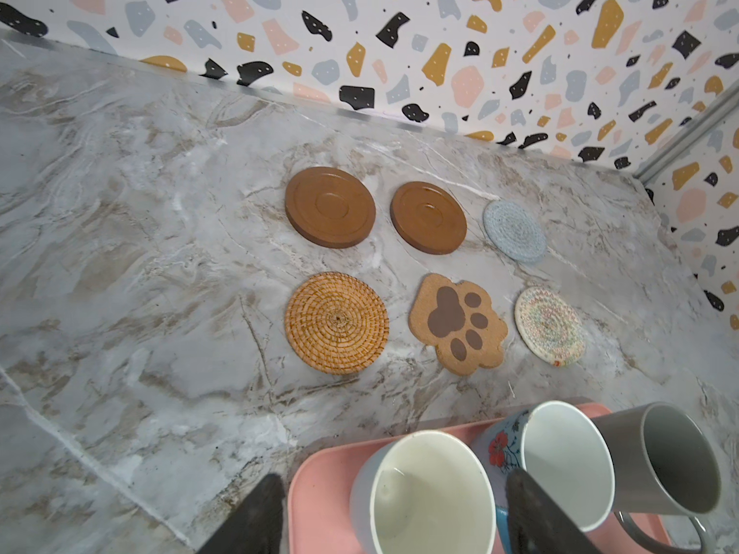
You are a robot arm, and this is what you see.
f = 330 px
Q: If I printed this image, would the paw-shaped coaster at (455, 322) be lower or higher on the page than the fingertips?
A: Higher.
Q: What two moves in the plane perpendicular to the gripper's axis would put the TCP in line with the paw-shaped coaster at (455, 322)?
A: Right: 7.2cm; down: 10.3cm.
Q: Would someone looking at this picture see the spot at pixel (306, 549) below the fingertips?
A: Yes.
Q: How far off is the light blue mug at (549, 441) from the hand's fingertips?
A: 23.3cm.
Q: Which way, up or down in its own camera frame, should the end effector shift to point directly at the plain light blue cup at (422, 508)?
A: Down.
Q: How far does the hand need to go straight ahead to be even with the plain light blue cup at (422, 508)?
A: 10.3cm.
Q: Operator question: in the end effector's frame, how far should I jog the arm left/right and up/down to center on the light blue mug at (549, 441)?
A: Right: 13.2cm; down: 13.6cm.
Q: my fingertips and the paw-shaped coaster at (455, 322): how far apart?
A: 29.5cm.
